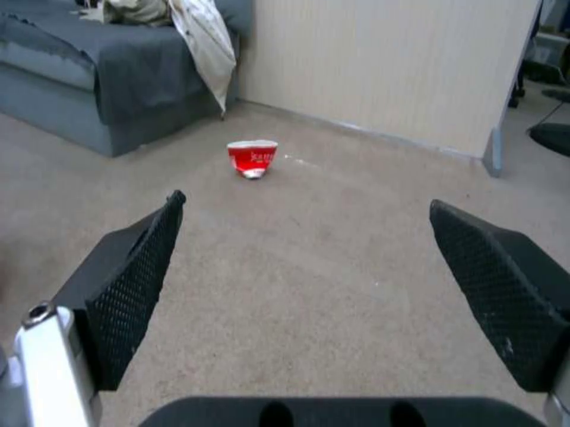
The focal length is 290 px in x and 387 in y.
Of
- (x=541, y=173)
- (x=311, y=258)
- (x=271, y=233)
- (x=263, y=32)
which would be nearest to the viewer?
(x=311, y=258)

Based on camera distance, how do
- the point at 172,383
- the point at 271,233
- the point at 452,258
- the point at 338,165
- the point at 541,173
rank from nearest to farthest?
the point at 452,258 → the point at 172,383 → the point at 271,233 → the point at 338,165 → the point at 541,173

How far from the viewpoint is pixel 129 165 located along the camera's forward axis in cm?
94.6

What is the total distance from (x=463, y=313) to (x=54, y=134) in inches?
53.71

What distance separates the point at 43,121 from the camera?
3.524ft

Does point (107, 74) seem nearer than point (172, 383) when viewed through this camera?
No

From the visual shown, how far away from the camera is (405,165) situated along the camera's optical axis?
1075 millimetres

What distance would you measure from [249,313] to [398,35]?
3.509 feet

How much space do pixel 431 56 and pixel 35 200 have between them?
137.4 centimetres

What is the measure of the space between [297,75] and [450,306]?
1.070 meters

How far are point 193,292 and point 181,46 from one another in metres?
0.793

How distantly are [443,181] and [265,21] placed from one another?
95.1 cm

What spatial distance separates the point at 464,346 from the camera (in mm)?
495

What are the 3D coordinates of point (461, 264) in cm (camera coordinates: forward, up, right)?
(10.2, -1.3, 6.2)

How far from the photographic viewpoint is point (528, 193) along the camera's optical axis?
984 millimetres

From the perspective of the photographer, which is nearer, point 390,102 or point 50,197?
point 50,197

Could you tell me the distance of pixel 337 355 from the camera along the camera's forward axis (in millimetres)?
471

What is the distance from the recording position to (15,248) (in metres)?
0.626

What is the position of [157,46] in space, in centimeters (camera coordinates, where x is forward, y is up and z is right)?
(97.1, 43.0, -43.5)

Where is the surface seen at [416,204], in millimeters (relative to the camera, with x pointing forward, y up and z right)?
(865, 25, 390)

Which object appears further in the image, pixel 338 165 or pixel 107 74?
pixel 338 165

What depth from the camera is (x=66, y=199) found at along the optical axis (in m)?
0.778

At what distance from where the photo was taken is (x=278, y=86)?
1.441 metres
